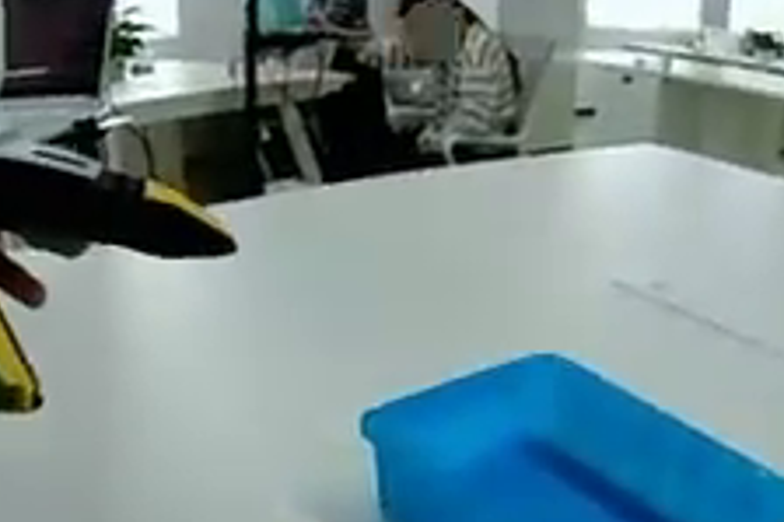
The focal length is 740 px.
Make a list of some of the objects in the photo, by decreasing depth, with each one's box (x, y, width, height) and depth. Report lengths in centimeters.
1. green potted plant: [105, 7, 49, 70], 267.7 cm
2. white office chair: [441, 42, 115, 123], 234.9 cm

